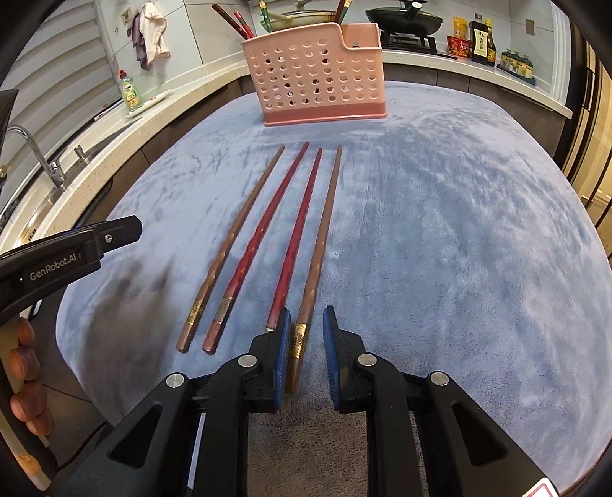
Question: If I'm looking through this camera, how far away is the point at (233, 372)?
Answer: 70 millimeters.

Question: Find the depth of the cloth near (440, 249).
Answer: 144 millimeters.

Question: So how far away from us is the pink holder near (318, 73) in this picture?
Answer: 238 millimeters.

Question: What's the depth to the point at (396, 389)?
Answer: 61 millimeters.

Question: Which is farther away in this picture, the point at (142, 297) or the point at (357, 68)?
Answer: The point at (357, 68).

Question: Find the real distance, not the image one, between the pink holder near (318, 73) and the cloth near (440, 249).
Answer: 262 millimeters.

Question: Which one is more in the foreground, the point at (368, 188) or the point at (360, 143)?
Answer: The point at (368, 188).

